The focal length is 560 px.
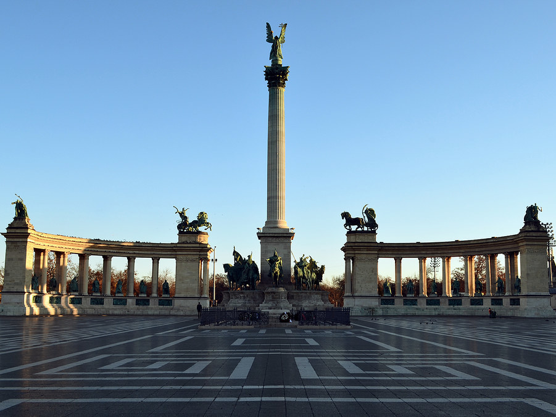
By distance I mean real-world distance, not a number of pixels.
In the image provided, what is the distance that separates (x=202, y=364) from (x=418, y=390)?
8.71 metres

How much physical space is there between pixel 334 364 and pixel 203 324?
82.3 ft

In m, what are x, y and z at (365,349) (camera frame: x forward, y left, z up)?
(27.05, -4.21, -6.77)

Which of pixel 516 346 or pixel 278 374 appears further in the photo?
pixel 516 346

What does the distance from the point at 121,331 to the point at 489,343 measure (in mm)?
25568

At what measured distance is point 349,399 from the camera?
13779mm

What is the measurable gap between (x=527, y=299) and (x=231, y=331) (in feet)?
177

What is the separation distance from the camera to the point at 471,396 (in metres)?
14.2

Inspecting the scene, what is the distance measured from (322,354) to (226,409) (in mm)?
12658

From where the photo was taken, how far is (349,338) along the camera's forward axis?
111 ft

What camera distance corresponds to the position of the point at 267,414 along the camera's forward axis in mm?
11913

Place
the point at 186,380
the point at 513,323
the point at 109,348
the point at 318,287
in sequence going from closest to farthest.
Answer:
the point at 186,380 → the point at 109,348 → the point at 513,323 → the point at 318,287

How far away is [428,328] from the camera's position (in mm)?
47417

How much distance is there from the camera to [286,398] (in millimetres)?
13868

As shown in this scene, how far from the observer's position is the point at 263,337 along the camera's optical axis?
34216 millimetres

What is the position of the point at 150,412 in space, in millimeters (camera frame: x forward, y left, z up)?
(12085, 2744, -4395)

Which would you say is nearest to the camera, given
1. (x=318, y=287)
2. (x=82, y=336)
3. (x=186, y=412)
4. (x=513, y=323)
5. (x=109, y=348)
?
(x=186, y=412)

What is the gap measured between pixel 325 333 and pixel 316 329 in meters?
4.06

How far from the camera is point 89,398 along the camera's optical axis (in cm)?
1395

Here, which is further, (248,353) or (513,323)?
(513,323)

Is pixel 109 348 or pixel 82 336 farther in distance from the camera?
pixel 82 336

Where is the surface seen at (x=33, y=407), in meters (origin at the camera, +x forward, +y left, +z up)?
(12.84, 5.58, -4.55)

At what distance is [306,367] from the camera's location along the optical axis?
19.9 m
